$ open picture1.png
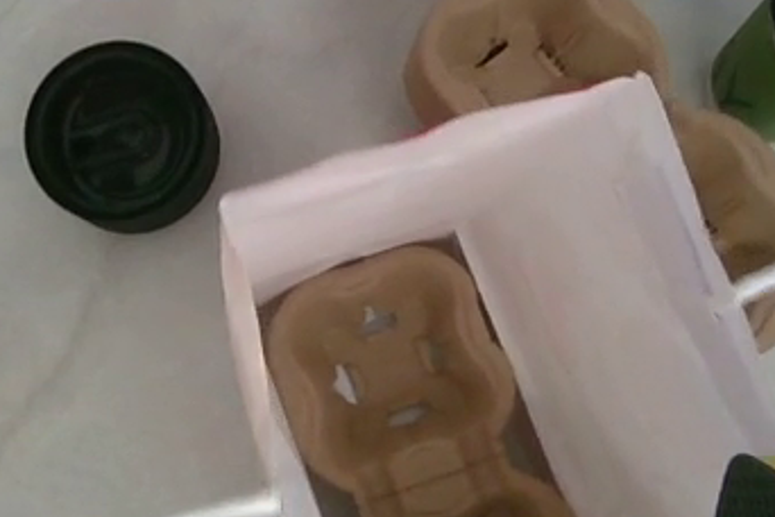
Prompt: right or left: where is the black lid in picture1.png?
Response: left

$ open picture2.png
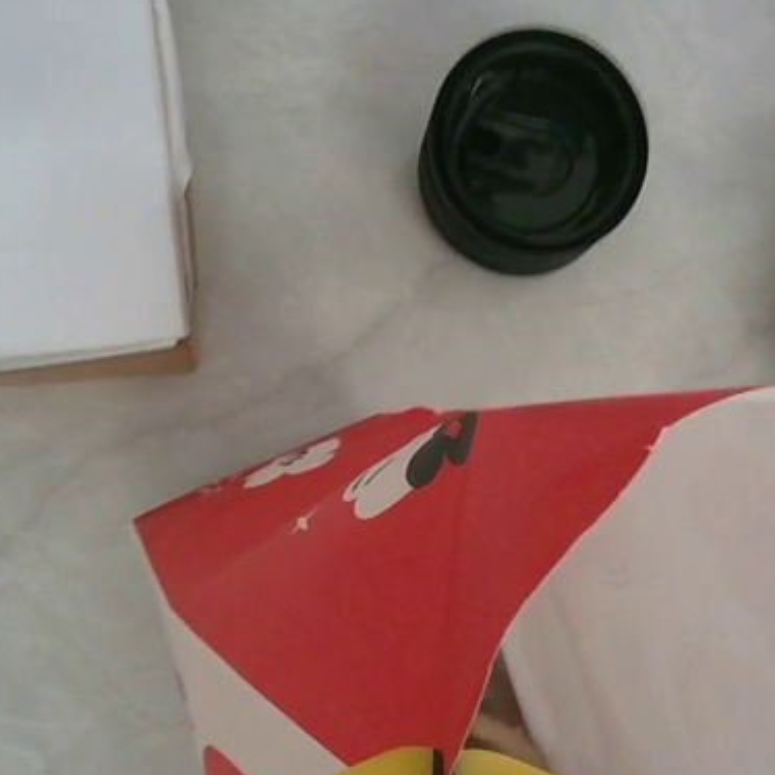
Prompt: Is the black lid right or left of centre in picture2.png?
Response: right

